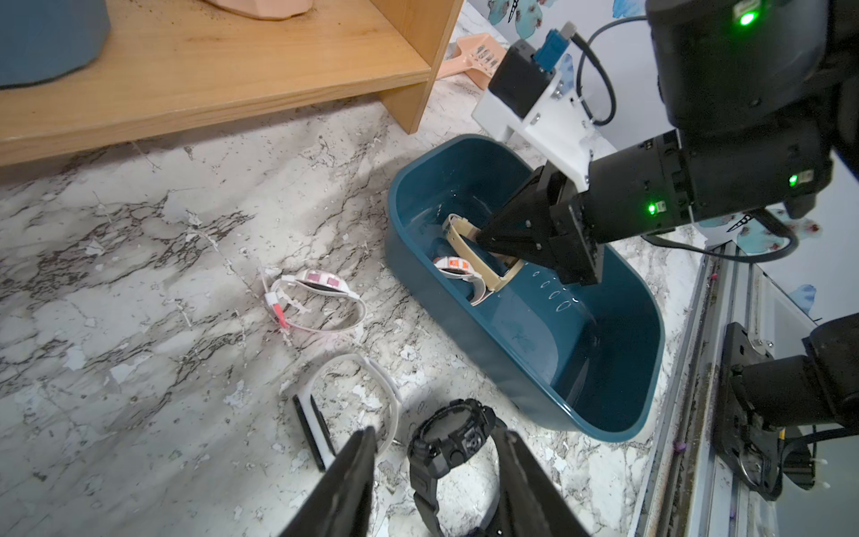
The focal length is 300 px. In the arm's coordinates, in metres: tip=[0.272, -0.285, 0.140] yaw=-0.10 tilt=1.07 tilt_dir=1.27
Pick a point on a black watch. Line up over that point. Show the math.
Black watch: at (459, 444)
Spot straight below the gripper: (365, 461)
Offset right in the image ≈ 0.045 m
Offset up in the image ≈ 0.006 m
Image right, in the arm's axes = (cos(yaw), sin(yaw)) = (cos(-0.10), sin(-0.10)) = (0.995, -0.100)
Image up, in the arm's axes = (-sin(yaw), cos(yaw)) = (0.100, 0.995)
Move = offset right × image right + offset up × image up = 0.045 × (0.995, -0.100) + 0.006 × (0.100, 0.995) = (0.045, 0.001) m
Goal = tip + move = (0.272, -0.285) + (0.045, 0.001) = (0.317, -0.284) m
Distance to move = √(0.045² + 0.001²) = 0.045 m
Lined up already (within 0.02 m)? 0.045 ≥ 0.02, so no
